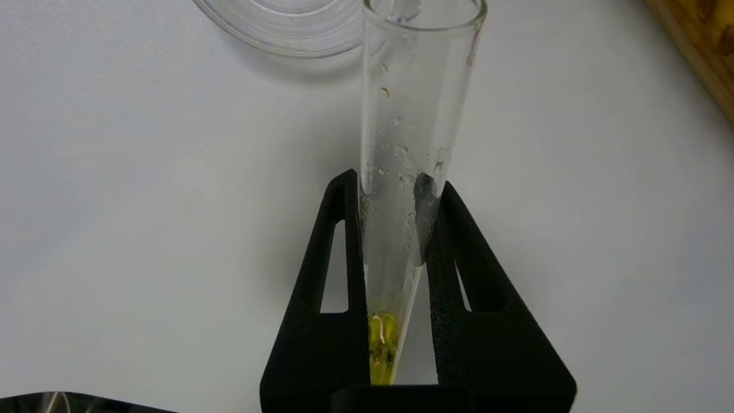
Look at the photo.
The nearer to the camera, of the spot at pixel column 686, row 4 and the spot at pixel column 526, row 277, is the spot at pixel column 686, row 4.
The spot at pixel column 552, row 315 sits 12.8 in from the camera.
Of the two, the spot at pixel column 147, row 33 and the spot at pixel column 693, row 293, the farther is the spot at pixel column 693, row 293.
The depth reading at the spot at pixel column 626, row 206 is 11.5 in.
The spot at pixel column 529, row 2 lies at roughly 8.2 in from the camera.
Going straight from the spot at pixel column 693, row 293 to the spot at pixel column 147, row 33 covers 17.7 in.
